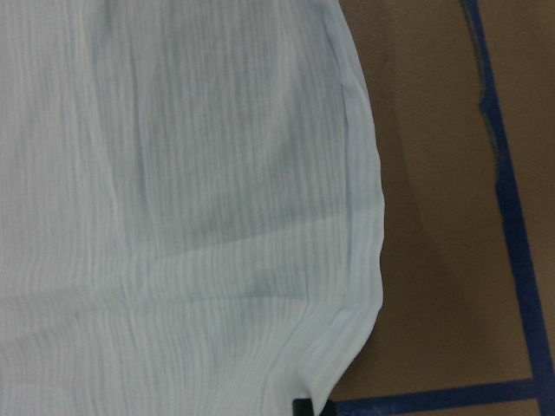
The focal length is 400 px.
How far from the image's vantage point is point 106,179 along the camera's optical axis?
23.0cm

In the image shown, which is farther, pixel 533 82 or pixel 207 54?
pixel 207 54

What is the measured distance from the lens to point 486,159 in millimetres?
197

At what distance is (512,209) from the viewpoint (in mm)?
195

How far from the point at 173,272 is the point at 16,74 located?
15.4 cm

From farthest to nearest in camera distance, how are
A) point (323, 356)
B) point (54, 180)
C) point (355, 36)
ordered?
1. point (54, 180)
2. point (355, 36)
3. point (323, 356)

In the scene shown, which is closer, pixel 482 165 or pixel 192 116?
pixel 482 165

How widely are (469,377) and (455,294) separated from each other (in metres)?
0.042

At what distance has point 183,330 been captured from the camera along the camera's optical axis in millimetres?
222

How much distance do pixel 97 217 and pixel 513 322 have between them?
228 millimetres

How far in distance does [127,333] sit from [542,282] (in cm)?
21.9

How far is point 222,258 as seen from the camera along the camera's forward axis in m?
0.218

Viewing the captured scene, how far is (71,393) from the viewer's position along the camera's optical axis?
9.23 inches

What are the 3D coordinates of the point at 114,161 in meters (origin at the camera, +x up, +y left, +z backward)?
(0.026, 0.094, -0.229)

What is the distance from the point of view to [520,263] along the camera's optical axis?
0.639 ft

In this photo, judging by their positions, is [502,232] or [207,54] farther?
[207,54]

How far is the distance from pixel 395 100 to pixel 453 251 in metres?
0.082

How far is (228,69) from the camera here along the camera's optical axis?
0.217 meters

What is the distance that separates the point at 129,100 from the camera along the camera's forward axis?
226 millimetres

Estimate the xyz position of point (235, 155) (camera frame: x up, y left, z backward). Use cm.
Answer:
(2.8, 2.3, -21.6)

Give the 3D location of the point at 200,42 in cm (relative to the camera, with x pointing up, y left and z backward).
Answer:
(9.0, 4.3, -22.0)

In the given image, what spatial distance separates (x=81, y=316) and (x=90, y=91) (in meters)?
0.130

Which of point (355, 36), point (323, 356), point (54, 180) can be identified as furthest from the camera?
point (54, 180)
